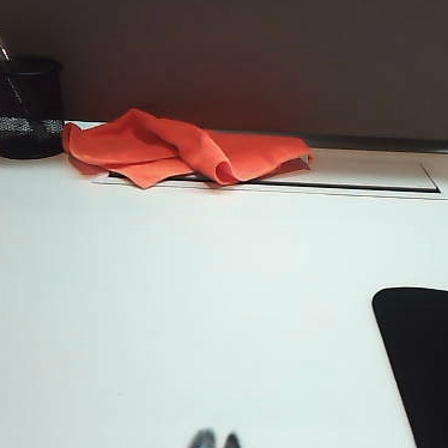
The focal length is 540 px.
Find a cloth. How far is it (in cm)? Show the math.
Pixel: (179, 149)
Opposite edges: (64, 135), (283, 174)
Size in pixels = sqrt((283 - 64)^2 + (174 - 135)^2) = 222 px
Physical size: about 26.6 cm
Distance = focal length * physical size / size in pixels = 540 * 26.6 / 222 = 64.7 cm
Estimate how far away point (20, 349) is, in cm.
35.1
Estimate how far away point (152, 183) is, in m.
0.594
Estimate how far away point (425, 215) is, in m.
0.567
